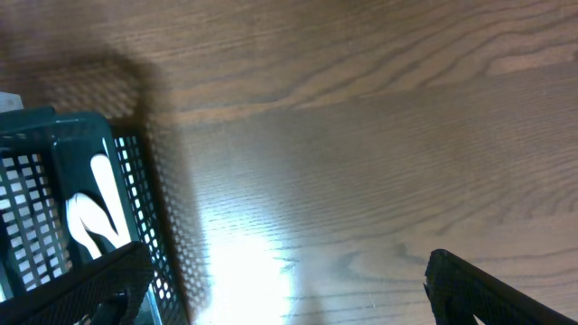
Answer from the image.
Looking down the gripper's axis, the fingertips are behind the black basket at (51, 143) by 222 mm.
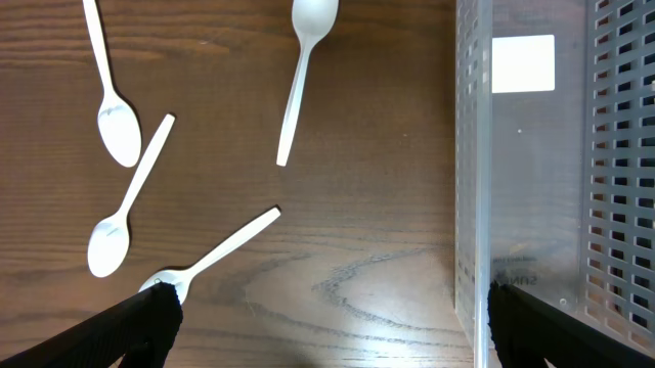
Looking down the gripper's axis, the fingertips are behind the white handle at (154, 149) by 212 mm.
